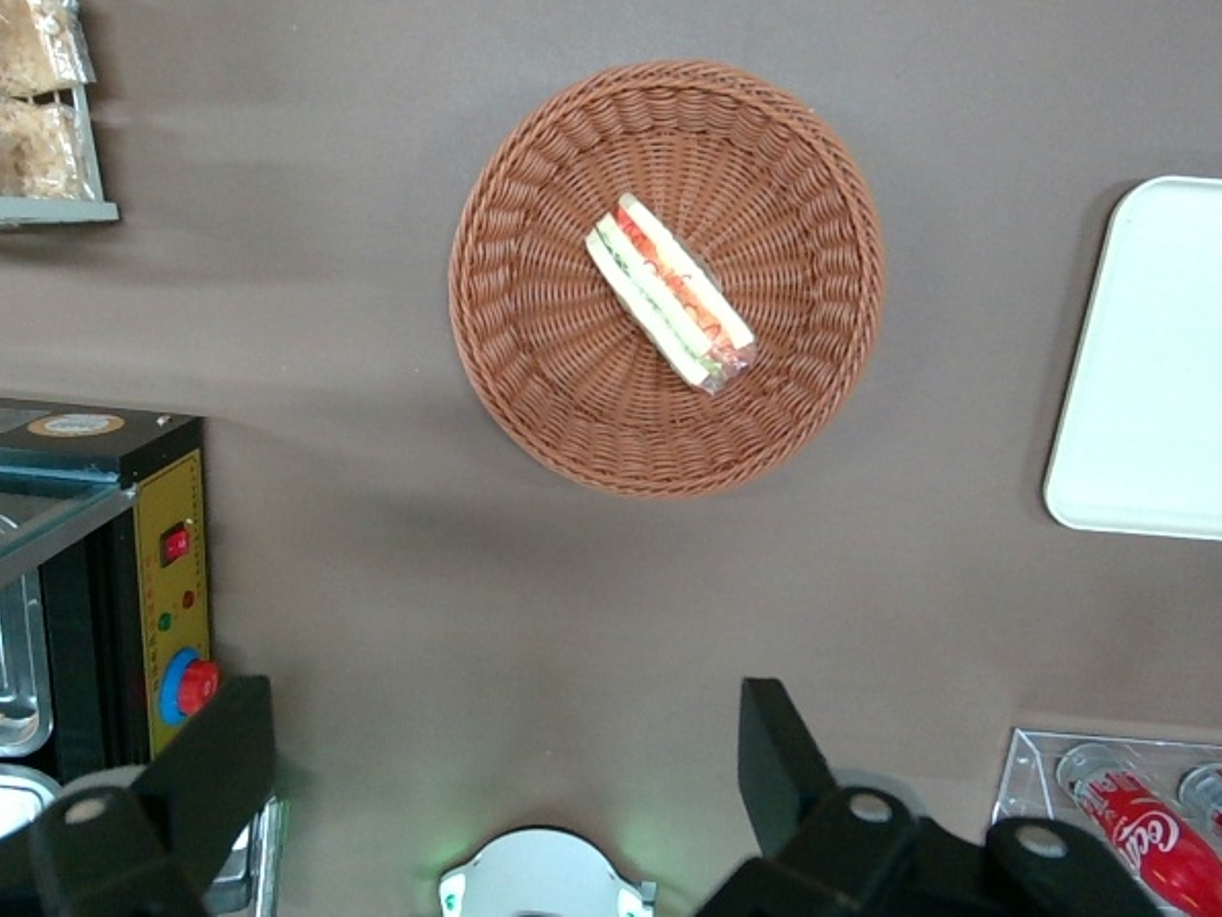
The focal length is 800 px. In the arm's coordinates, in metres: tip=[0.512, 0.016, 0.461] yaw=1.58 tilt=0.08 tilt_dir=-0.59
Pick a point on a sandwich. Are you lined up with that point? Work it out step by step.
Sandwich: pixel (673, 296)
Where the gripper would land: (579, 366)
Offset right in the picture ≈ 0.064 m
Offset up in the picture ≈ 0.056 m
Picture right, in the arm's axes = (cos(yaw), sin(yaw)) = (cos(1.58), sin(1.58)) = (-0.009, 1.000)
Picture up, in the arm's axes = (-sin(yaw), cos(yaw)) = (-1.000, -0.009)
Move = offset right × picture right + offset up × picture up = 0.064 × (-0.009, 1.000) + 0.056 × (-1.000, -0.009) = (-0.057, 0.063) m
Goal = tip + move = (0.512, 0.016) + (-0.057, 0.063) = (0.455, 0.079) m
Length of the move = √((-0.057)² + 0.063²) = 0.085 m
Lined up (within 0.02 m)? 0.085 ≥ 0.02, so no
